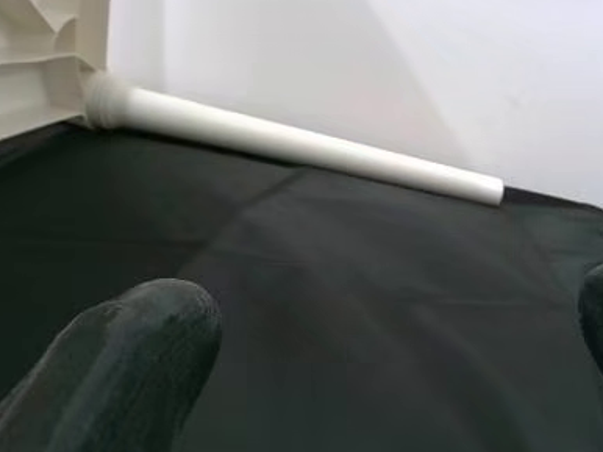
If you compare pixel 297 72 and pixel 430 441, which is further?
pixel 297 72

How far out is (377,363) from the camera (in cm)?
25.6

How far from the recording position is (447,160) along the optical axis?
23.12 inches

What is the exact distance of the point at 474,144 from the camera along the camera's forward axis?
58.0 cm

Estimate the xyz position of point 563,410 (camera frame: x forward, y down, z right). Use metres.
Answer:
(0.243, 0.073, 0.104)

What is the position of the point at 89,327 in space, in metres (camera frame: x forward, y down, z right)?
(0.079, 0.012, -0.026)

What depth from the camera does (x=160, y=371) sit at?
0.078 m

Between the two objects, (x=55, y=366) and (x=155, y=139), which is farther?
(x=155, y=139)

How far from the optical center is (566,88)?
1.806 ft

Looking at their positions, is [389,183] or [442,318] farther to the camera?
[389,183]

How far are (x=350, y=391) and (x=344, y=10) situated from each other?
0.429m

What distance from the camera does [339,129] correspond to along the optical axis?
1.981 feet

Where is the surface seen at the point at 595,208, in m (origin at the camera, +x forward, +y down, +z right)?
(0.560, -0.016, 0.270)

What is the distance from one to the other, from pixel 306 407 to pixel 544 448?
0.087 metres

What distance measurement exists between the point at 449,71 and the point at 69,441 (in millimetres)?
555

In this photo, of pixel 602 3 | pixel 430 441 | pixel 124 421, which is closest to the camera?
pixel 124 421

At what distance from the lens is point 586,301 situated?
0.097 meters

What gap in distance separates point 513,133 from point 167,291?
53.3cm

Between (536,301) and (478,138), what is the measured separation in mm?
268

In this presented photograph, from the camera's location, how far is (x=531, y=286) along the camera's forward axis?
1.186 feet

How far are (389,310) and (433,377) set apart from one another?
0.186 feet

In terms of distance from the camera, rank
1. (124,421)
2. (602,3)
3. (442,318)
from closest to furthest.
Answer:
(124,421) → (442,318) → (602,3)

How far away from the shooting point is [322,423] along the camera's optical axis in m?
0.216
